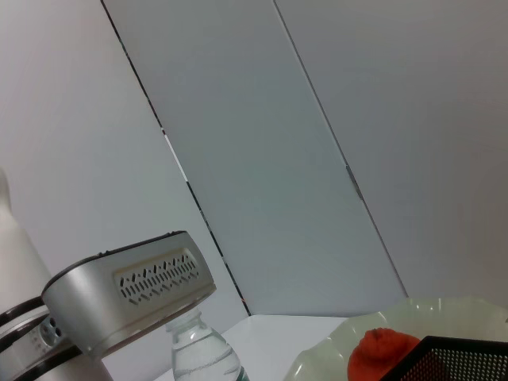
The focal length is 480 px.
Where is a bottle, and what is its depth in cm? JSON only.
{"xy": [202, 352], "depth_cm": 41.4}
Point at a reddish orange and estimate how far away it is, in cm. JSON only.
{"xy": [381, 352], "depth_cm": 43.6}
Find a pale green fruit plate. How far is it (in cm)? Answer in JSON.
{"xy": [413, 313], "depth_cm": 51.4}
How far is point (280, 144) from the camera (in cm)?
69.0
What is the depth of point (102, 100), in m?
0.88
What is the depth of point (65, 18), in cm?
87.1
